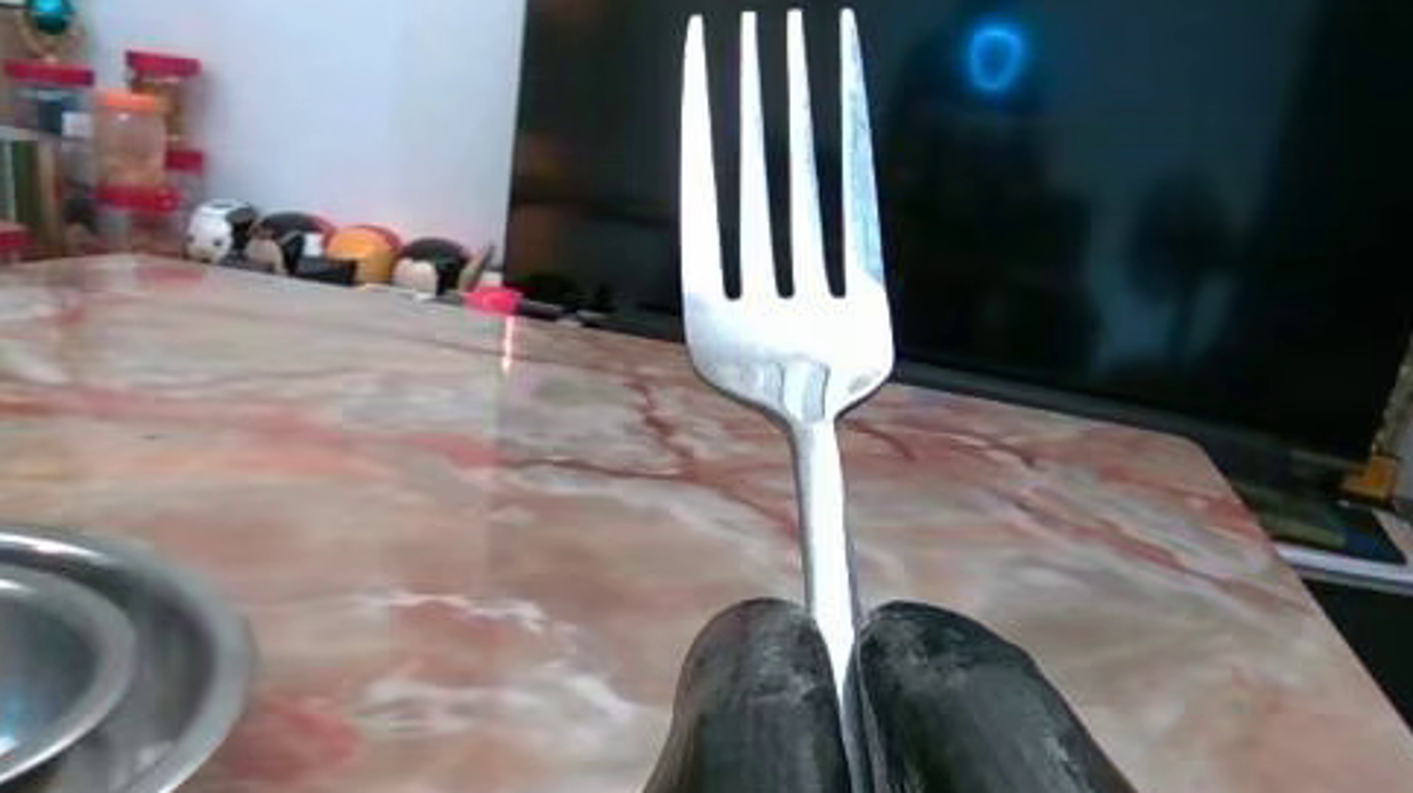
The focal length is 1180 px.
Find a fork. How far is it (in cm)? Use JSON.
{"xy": [805, 355], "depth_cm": 12.7}
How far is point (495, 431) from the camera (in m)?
0.612
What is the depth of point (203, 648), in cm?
26.6
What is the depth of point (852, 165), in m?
0.141
